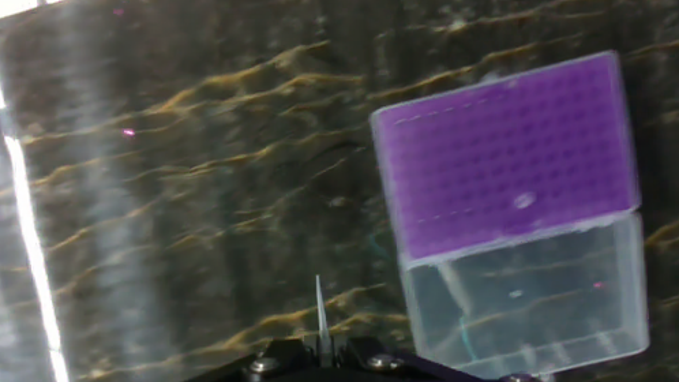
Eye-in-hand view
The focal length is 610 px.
Depth reading at the surface at (272, 288)?
A. 9.2 inches B. 5.8 inches C. 14.7 inches
C
Work out how far the surface at (300, 29) is from the camera's viewpoint.
A. 21.5 inches B. 33.6 inches C. 13.8 inches D. 8.8 inches
C
Let me know the depth of the surface at (160, 112).
A. 27.1 inches B. 3.8 inches C. 7.3 inches D. 14.1 inches
D
I want to know how far the surface at (511, 0) is from the camera.
A. 21.6 inches B. 13.7 inches C. 33.9 inches
B
From this vantage point, how far off is the surface at (576, 284)?
A. 1.8 inches B. 7.2 inches C. 3.6 inches D. 14.6 inches
D
Give the depth of the surface at (74, 334) relative to the camera.
A. 14.9 inches B. 27.6 inches C. 8.0 inches
A
Along the viewing direction, how far away is the surface at (584, 40)?
A. 13.8 inches B. 21.9 inches
A
